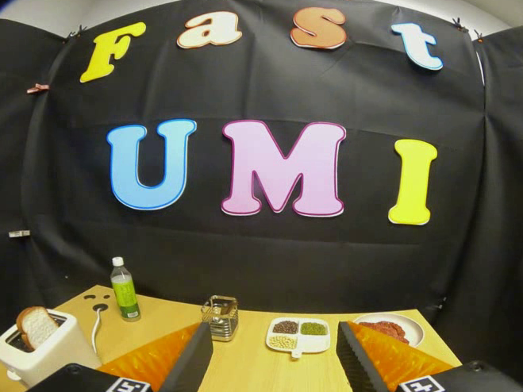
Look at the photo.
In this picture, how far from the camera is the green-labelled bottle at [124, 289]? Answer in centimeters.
Estimated at 63 centimeters.
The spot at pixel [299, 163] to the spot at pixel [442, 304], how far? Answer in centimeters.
That's roughly 85 centimeters.
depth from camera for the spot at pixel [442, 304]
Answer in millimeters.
Approximately 768 millimeters.
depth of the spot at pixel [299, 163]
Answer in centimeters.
It's roughly 78 centimeters from the lens.
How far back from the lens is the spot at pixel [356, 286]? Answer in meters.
I'd estimate 0.77 meters.
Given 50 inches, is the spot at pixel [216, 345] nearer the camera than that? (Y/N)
Y
